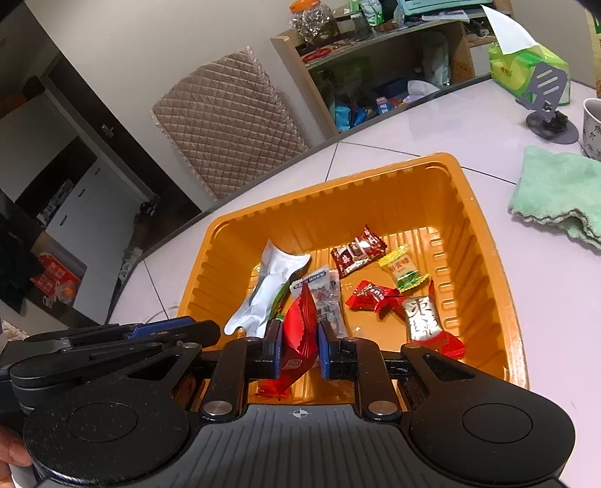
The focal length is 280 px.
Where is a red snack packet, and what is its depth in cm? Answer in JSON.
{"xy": [368, 246], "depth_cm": 26.3}
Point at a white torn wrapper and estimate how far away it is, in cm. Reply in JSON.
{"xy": [278, 265], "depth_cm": 30.5}
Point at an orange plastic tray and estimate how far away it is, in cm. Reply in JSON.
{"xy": [422, 204], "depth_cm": 24.6}
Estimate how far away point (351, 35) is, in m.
0.662
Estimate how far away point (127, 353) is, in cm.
11.6
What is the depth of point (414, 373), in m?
0.074
